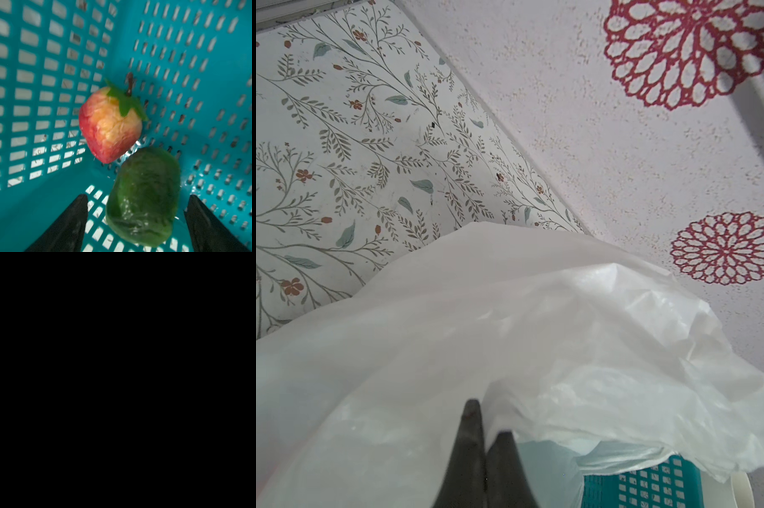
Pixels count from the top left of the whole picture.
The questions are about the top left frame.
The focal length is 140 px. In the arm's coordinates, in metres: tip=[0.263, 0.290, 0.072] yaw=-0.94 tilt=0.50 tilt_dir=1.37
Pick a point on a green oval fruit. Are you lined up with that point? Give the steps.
Green oval fruit: at (143, 196)
Spot straight below the gripper: (136, 203)
Error right in the picture ≈ 0.005 m
Error up in the picture ≈ 0.005 m
Picture right, in the arm's axes = (cos(yaw), sin(yaw)) = (cos(-0.94), sin(-0.94)) = (0.590, -0.808)
Picture up, in the arm's axes = (-sin(yaw), cos(yaw)) = (0.808, 0.590)
Move = error right × picture right + error up × picture up = 0.005 × (0.590, -0.808) + 0.005 × (0.808, 0.590) = (0.007, -0.001) m
Goal = tip + move = (0.263, 0.290) + (0.007, -0.001) = (0.270, 0.289) m
Distance to move = √(0.007² + (-0.001)²) = 0.007 m
Lined up (within 0.02 m)? 0.007 < 0.02, so yes
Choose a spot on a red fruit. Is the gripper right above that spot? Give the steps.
Red fruit: at (110, 126)
Spot straight below the gripper: (136, 203)
Error right in the picture ≈ -0.022 m
Error up in the picture ≈ 0.047 m
Picture right, in the arm's axes = (cos(yaw), sin(yaw)) = (cos(-0.94), sin(-0.94)) = (0.590, -0.808)
Picture up, in the arm's axes = (-sin(yaw), cos(yaw)) = (0.808, 0.590)
Move = error right × picture right + error up × picture up = -0.022 × (0.590, -0.808) + 0.047 × (0.808, 0.590) = (0.025, 0.046) m
Goal = tip + move = (0.263, 0.290) + (0.025, 0.046) = (0.288, 0.336) m
Distance to move = √(0.025² + 0.046²) = 0.052 m
Lined up (within 0.02 m)? 0.052 ≥ 0.02, so no
